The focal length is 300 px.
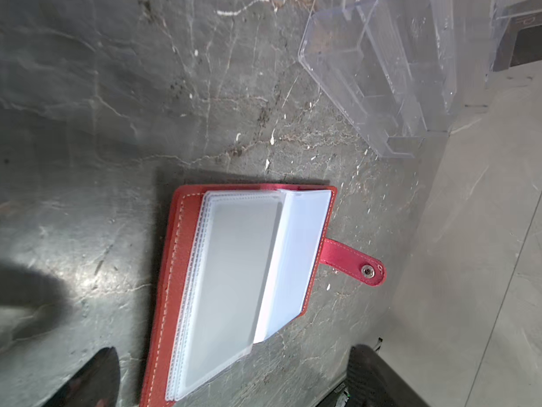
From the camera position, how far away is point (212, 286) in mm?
138

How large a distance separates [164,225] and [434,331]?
77.8 cm

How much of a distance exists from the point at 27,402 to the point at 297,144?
0.17m

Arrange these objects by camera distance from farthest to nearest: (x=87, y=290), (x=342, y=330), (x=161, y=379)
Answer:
(x=342, y=330) → (x=161, y=379) → (x=87, y=290)

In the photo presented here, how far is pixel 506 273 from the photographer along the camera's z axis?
682mm

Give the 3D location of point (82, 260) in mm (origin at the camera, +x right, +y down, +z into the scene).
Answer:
(-64, 18, 93)

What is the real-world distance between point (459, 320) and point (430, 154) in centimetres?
36.9

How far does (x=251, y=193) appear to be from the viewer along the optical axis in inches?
5.64

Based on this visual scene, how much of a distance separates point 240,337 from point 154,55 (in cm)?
14.3

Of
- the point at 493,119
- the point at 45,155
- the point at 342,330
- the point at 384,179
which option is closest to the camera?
the point at 45,155

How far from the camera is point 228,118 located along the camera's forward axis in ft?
0.43

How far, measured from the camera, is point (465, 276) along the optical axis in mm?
712

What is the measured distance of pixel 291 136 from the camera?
17.7cm

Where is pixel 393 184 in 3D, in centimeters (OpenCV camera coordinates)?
(15.7, -2.4, 41.1)

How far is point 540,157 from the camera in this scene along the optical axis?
0.68m

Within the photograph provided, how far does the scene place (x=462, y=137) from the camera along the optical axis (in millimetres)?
745

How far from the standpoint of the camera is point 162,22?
0.307 ft

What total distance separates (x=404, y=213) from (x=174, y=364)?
1.588 feet

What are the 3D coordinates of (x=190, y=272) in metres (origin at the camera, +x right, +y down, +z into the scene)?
(-0.035, 0.028, 0.124)

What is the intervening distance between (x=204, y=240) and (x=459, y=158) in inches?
30.61

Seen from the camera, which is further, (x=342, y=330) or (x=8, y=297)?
(x=342, y=330)

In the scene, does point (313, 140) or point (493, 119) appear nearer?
point (313, 140)

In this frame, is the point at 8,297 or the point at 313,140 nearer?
the point at 8,297
